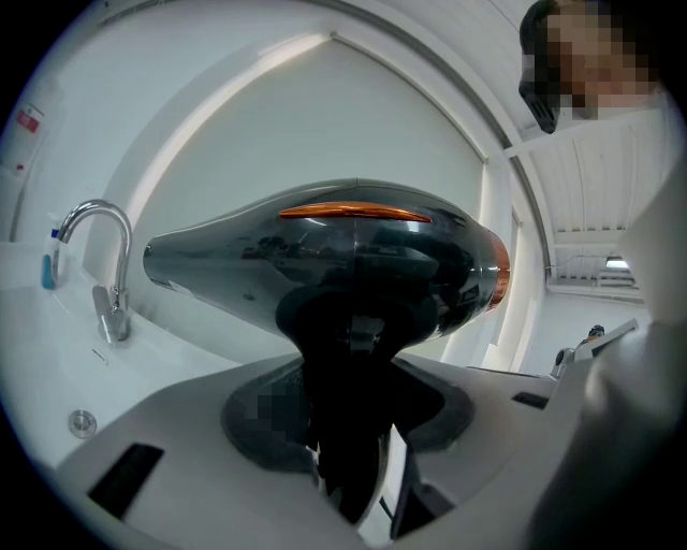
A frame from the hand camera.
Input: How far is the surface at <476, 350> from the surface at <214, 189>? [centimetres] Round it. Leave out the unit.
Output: 141
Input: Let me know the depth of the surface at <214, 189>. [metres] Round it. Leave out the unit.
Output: 0.38
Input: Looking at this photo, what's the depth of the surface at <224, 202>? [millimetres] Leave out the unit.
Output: 398
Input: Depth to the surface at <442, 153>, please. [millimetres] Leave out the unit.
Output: 742
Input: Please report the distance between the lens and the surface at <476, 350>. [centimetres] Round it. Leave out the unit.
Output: 75
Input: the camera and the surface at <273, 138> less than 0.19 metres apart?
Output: no
